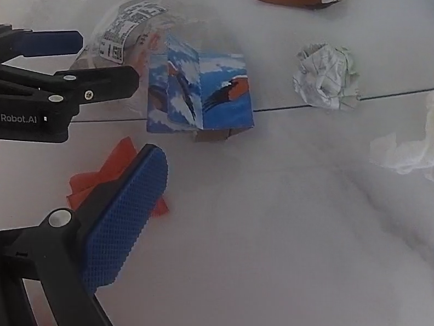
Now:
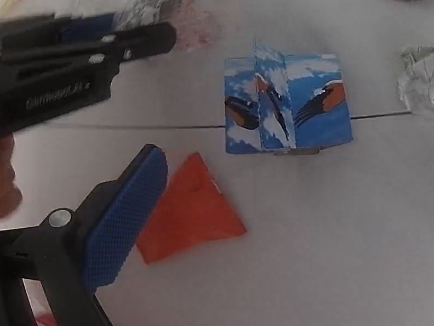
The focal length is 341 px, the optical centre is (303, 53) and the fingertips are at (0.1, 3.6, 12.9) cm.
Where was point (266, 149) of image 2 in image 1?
[175, 126]
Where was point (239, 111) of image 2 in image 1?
[159, 97]
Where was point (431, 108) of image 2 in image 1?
[319, 97]
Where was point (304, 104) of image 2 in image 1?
[212, 93]
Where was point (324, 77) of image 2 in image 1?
[231, 72]
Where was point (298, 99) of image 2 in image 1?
[207, 89]
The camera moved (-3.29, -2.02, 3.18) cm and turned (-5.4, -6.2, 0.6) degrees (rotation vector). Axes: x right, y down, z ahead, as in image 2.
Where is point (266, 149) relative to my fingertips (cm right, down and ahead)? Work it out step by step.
Same point in image 1: (175, 126)
Lens distortion: large, but it has little effect on this depth
Corrected for the turn = (175, 126) rotated by (5.4, 6.2, -0.6) degrees = (218, 92)
Disparity in y = 92 - 149 = -57 px
Pixels from centre = 92 - 53 = 39 px
Depth = (focal length * move down - pixels from centre * move ahead) / disparity = (341 * (-2.02) - 39 * 3.18) / (-57) = (-688.82 - 124.02) / (-57) = -812.84 / (-57) = 14.3 cm
Right of the camera: about -1.6 cm
Down from the camera: about 4.2 cm
From the fingertips = (right, down, depth) - fingertips = (-1.6, 4.2, 14.3) - (0.1, 3.6, 12.9) = (-1.7, 0.6, 1.4) cm
Would closing now pinch that exact spot? maybe
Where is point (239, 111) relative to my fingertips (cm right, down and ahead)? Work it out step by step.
Same point in image 1: (159, 97)
Lens distortion: large, but it has little effect on this depth
Corrected for the turn = (159, 97) rotated by (5.4, 6.2, -0.6) degrees = (202, 65)
Disparity in y = 65 - 111 = -46 px
Pixels from centre = 65 - 53 = 12 px
Depth = (focal length * move down - pixels from centre * move ahead) / disparity = (341 * (-2.02) - 12 * 3.18) / (-46) = (-688.82 - 38.16) / (-46) = -726.98 / (-46) = 15.8 cm
Right of the camera = (x - centre x) * depth / focal length = (239 - 303) * 15.8 / 341 = -3.0 cm
Down from the camera = (y - centre y) * depth / focal length = (111 - 53) * 15.8 / 341 = 2.7 cm
From the fingertips = (right, down, depth) - fingertips = (-3.0, 2.7, 15.8) - (0.1, 3.6, 12.9) = (-3.1, -0.9, 2.9) cm
Would closing now pinch that exact spot? no
